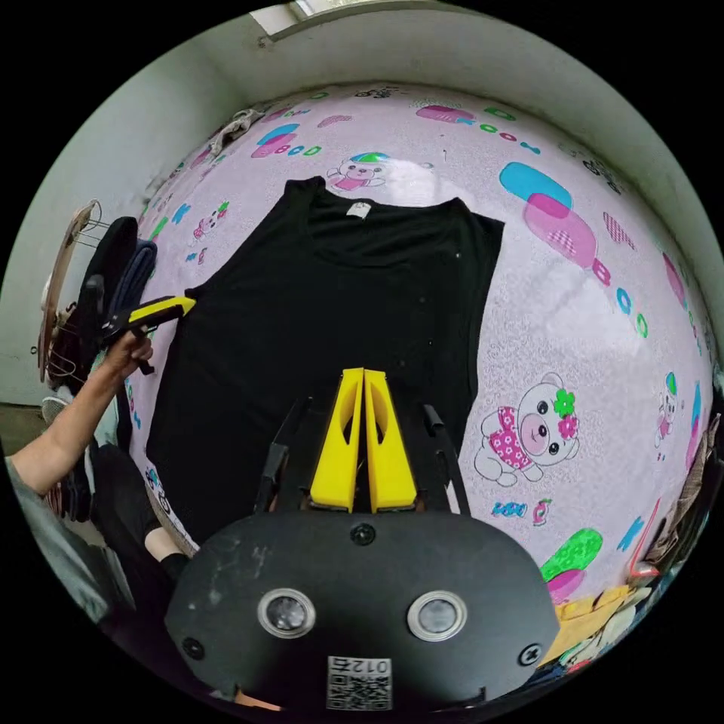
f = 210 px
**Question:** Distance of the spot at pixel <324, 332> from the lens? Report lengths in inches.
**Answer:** 15.9 inches

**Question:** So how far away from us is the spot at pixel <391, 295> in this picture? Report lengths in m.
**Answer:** 0.381 meters

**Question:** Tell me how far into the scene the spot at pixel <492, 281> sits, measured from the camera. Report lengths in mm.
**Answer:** 340 millimeters

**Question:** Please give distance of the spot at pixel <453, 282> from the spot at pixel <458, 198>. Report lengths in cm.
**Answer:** 21.9 centimeters

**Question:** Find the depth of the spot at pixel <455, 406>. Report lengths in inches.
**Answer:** 13.3 inches

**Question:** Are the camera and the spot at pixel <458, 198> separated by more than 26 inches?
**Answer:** No

